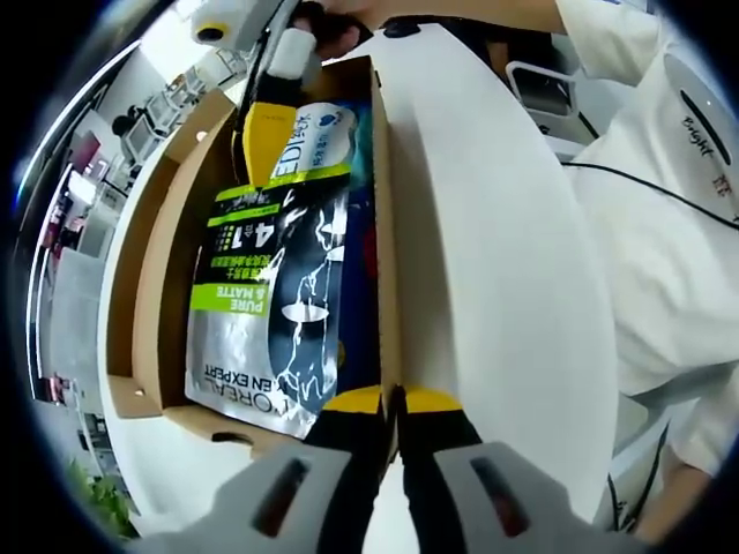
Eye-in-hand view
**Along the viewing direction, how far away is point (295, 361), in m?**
0.11 meters.

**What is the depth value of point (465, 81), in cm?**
Estimated at 25 centimeters.

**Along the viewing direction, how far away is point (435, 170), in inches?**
About 8 inches from the camera.

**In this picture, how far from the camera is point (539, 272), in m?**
0.16 meters from the camera.

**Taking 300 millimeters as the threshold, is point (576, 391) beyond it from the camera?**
no

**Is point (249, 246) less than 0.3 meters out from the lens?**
yes

